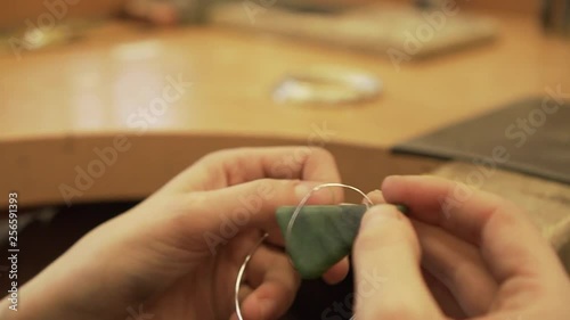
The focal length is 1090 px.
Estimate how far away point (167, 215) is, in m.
0.39
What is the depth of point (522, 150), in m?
0.47
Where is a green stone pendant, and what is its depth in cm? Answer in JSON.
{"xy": [320, 235], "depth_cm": 35.1}
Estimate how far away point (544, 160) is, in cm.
45.4
